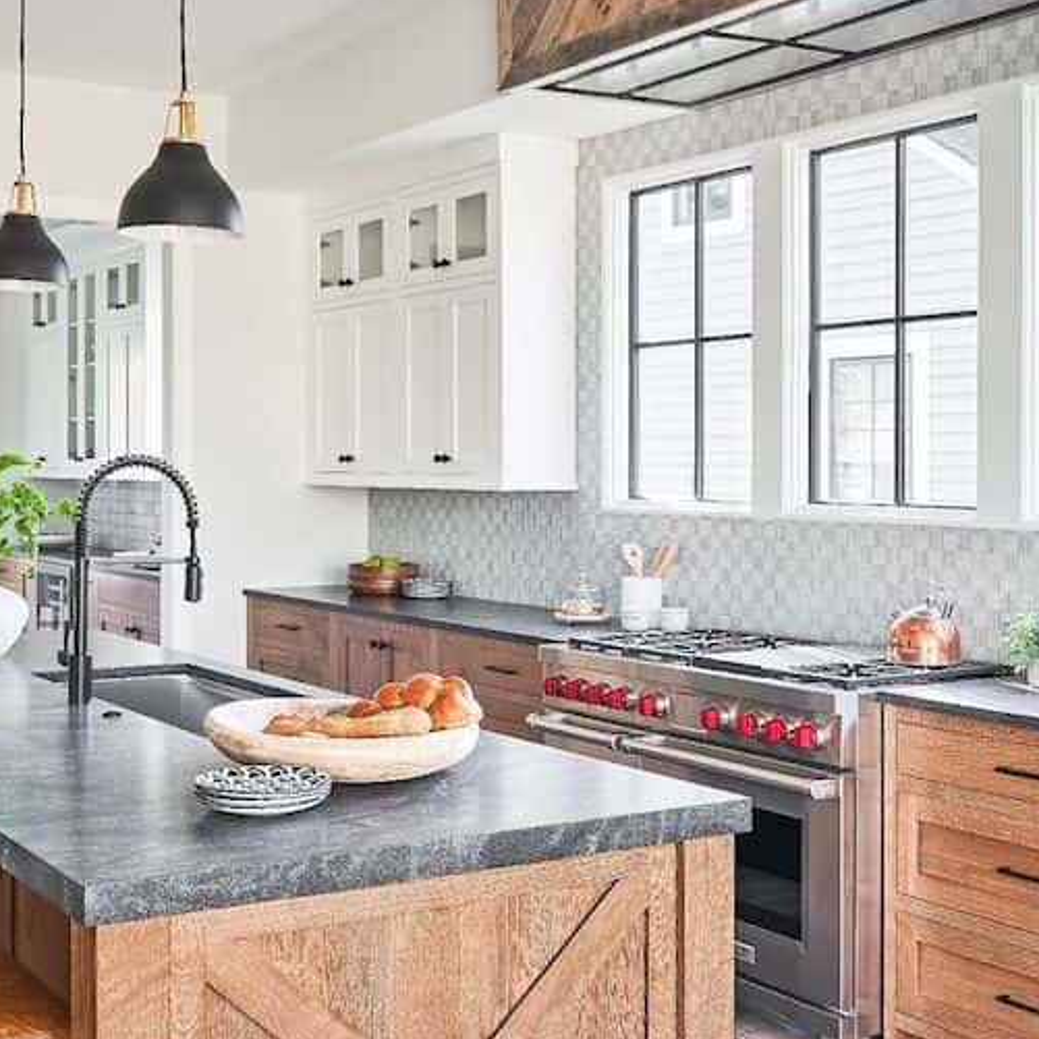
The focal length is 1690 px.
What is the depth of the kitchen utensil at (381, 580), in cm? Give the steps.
Edges: (347, 578), (415, 578)
True size ≈ 27.7 cm
Size in the image = 415 - 347 = 68 px
Distance = focal length · true size / size in the image = 1690 · 27.7 / 68 = 688.4 cm
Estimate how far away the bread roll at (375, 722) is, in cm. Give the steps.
Edges: (319, 727), (430, 721)
True size ≈ 16.8 cm
Size in the image = √((430 - 319)² + (727 - 721)²) = 111 px
Distance = focal length · true size / size in the image = 1690 · 16.8 / 111 = 255.8 cm
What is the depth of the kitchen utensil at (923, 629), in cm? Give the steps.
Edges: (933, 592), (933, 668)
True size ≈ 19.4 cm
Size in the image = 668 - 592 = 76 px
Distance = focal length · true size / size in the image = 1690 · 19.4 / 76 = 431.4 cm
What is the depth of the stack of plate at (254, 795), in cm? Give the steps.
Edges: (193, 792), (332, 792)
True size ≈ 19.6 cm
Size in the image = 332 - 193 = 139 px
Distance = focal length · true size / size in the image = 1690 · 19.6 / 139 = 238.3 cm
